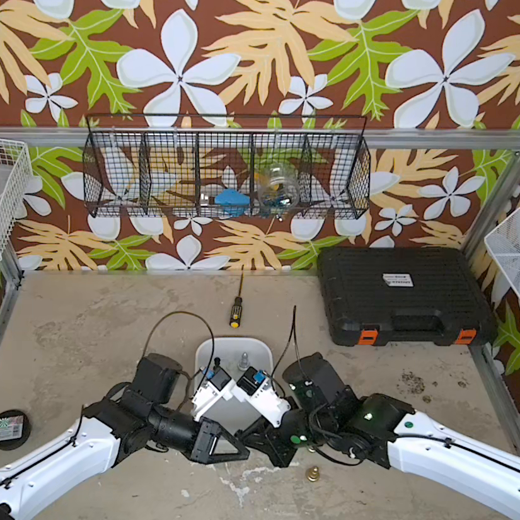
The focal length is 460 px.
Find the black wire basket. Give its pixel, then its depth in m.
(157, 166), 0.997 m
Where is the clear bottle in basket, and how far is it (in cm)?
(282, 175), 93.5 cm
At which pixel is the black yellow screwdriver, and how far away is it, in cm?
(237, 310), 112.5 cm
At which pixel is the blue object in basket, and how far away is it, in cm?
(234, 202), 96.3 cm
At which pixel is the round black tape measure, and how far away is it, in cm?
(9, 430), 93.0 cm
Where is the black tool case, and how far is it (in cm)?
(384, 296), 111.1 cm
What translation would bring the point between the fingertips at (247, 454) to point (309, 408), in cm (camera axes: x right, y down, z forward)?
7.8, -9.5, -10.7
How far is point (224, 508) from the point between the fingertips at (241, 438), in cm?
17.0
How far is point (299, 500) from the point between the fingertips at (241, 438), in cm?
19.9
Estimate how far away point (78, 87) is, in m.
0.891
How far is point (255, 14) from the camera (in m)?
0.789
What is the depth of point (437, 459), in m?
0.513
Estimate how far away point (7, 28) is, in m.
0.809
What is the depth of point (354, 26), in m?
0.807
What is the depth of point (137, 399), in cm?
66.9
